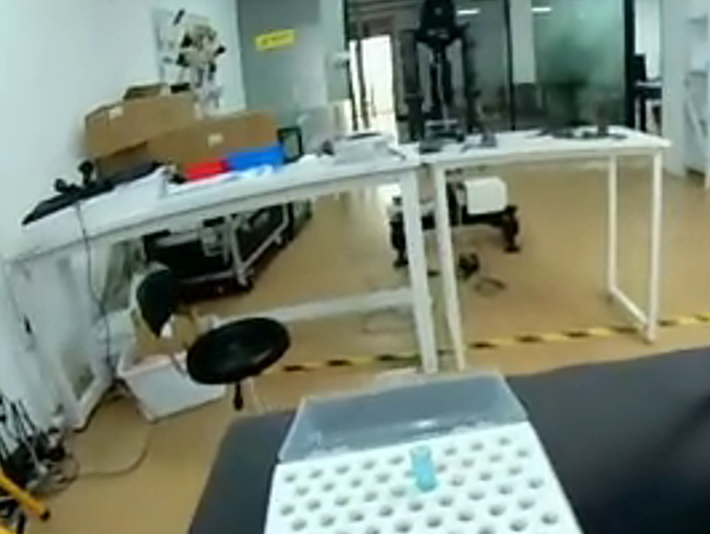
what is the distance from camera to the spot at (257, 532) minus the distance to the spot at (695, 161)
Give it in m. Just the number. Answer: -3.75
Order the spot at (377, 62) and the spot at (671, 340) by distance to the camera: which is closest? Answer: spot at (671, 340)
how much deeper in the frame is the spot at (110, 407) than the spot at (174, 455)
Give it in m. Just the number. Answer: 0.43
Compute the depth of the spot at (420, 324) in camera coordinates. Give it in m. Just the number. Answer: 1.90
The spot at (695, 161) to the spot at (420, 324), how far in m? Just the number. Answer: 3.51
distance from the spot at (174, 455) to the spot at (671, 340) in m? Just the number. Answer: 1.81
